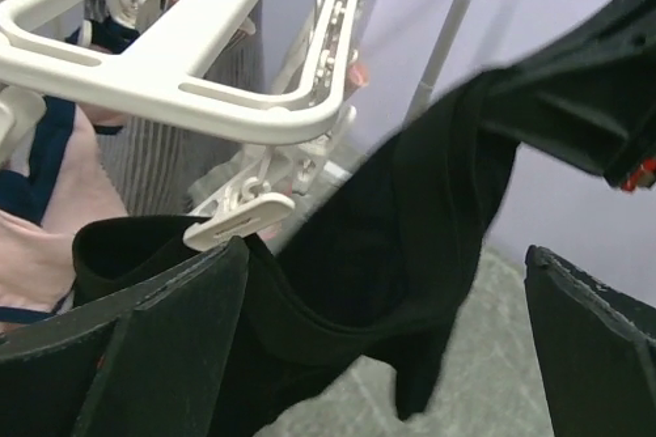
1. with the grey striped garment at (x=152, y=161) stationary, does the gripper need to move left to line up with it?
Yes
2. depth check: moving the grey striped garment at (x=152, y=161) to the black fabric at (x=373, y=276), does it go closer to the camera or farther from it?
Closer
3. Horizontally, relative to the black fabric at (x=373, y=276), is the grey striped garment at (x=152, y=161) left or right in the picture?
Left
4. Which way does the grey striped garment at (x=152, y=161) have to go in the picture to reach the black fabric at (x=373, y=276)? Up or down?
Down
